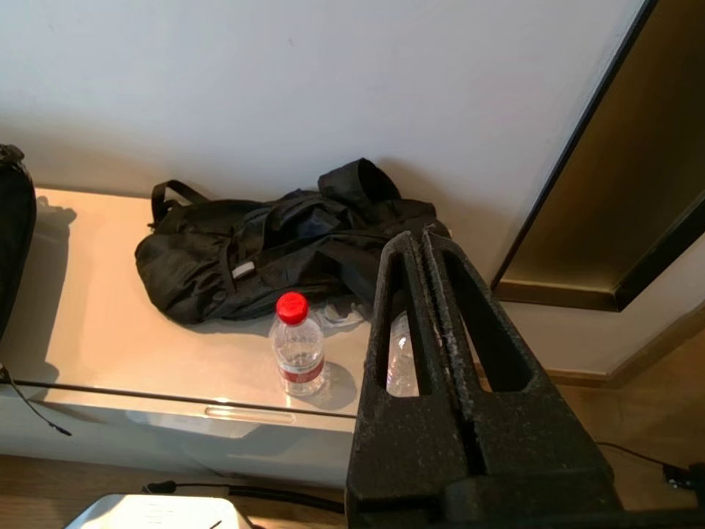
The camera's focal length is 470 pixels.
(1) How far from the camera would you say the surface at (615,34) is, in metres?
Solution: 0.536 metres from the camera.
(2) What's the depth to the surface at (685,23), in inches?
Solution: About 20.6 inches.
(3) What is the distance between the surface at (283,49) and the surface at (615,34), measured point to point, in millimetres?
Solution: 389 millimetres
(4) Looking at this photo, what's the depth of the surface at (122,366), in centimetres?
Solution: Approximately 67.2 centimetres.
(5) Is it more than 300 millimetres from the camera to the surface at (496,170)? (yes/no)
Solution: Yes
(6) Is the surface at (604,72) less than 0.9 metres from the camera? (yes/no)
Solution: Yes
